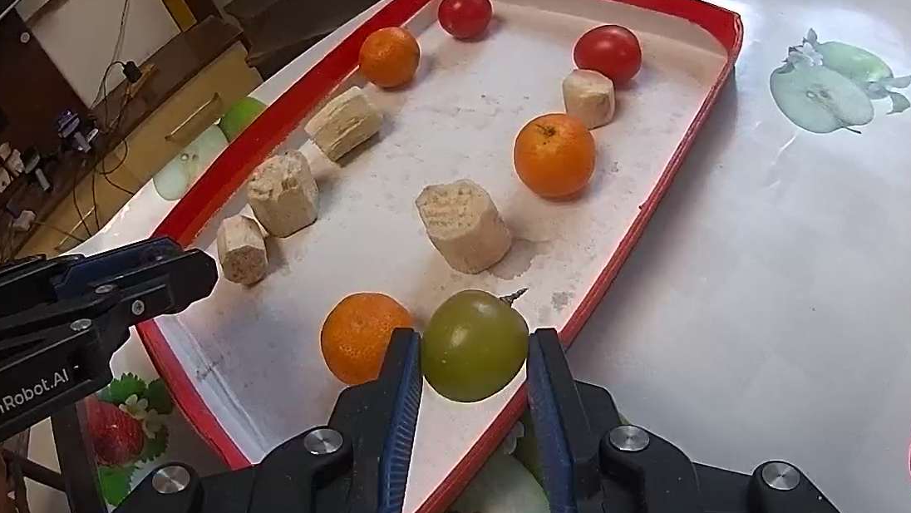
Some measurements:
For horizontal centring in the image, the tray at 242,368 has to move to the right.
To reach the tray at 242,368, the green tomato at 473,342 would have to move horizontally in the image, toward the left.
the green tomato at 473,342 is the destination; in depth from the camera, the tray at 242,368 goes closer
